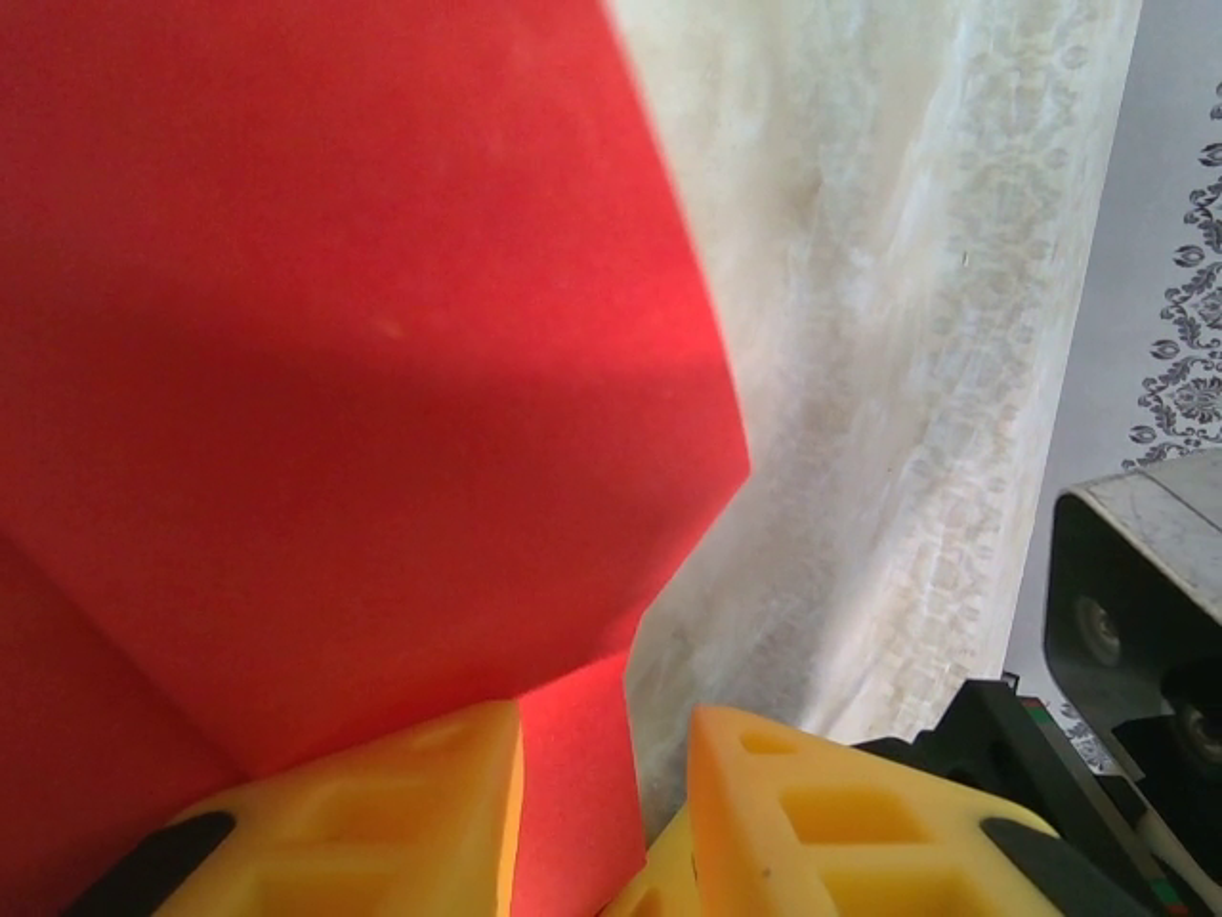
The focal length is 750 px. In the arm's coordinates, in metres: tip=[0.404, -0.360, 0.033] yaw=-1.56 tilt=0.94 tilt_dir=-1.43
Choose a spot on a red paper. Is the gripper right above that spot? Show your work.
Red paper: at (371, 430)
Where the gripper would land: (555, 714)
Offset right in the image ≈ -0.022 m
Offset up in the image ≈ 0.043 m
Image right, in the arm's axes = (cos(yaw), sin(yaw)) = (cos(-1.56), sin(-1.56)) = (0.011, -1.000)
Image up, in the arm's axes = (-sin(yaw), cos(yaw)) = (1.000, 0.011)
Move = offset right × image right + offset up × image up = -0.022 × (0.011, -1.000) + 0.043 × (1.000, 0.011) = (0.043, 0.022) m
Target = tip + move = (0.404, -0.360) + (0.043, 0.022) = (0.447, -0.338) m
Distance to move = √(0.043² + 0.022²) = 0.048 m
Lined up (within 0.02 m)? 0.048 ≥ 0.02, so no
